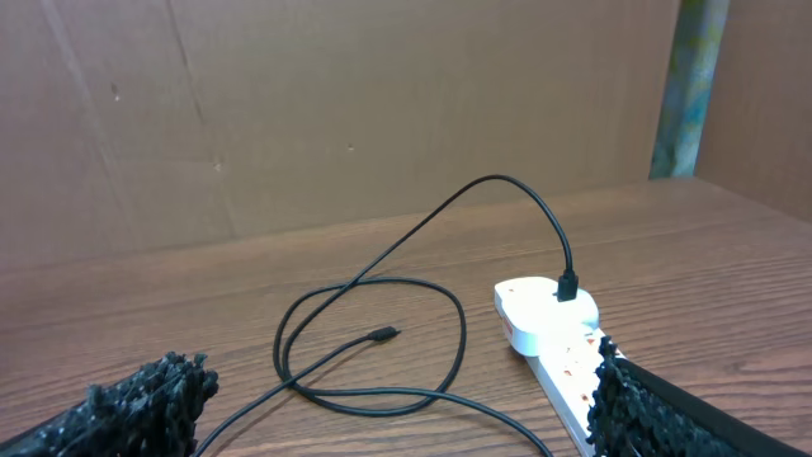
Q1. How far is the fingertip position from the socket near <557, 342>? [cm]
A1. 24.6cm

Q2. How far forward until the jaws are level with the adapter near <539, 315>? [cm]
A2. 18.3cm

Q3. Tell me whether the adapter near <539, 315> sits left of the fingers.
A3. no

